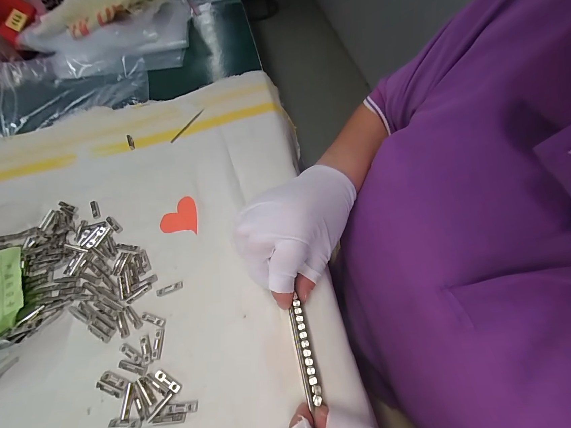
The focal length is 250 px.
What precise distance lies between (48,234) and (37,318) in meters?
0.083

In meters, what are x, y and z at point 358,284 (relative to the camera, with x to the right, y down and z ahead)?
(0.077, 0.075, 0.267)

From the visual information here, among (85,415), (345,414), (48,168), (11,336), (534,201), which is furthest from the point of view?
(48,168)

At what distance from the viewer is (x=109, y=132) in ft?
1.106

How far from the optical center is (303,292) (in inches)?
8.35

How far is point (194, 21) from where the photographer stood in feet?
1.431

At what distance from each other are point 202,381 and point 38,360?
144mm

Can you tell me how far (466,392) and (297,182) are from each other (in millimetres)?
198

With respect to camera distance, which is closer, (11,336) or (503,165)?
(503,165)

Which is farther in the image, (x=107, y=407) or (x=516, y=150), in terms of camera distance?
(x=107, y=407)

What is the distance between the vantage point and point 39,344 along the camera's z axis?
219 mm

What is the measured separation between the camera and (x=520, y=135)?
6.18 inches

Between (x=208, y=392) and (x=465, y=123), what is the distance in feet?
0.925

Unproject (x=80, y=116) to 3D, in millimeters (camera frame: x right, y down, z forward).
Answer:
(-278, -133, 341)

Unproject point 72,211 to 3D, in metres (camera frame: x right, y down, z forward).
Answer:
(-0.241, -0.003, 0.284)

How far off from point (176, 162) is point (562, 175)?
1.088 ft

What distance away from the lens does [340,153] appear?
0.272 metres

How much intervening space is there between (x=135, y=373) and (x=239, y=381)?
85 mm

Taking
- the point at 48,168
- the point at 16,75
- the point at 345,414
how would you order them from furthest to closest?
1. the point at 16,75
2. the point at 48,168
3. the point at 345,414

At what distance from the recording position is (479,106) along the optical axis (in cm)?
17.5

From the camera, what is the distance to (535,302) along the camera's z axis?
0.140m

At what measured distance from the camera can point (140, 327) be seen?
22.2cm

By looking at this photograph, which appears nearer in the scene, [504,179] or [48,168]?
[504,179]
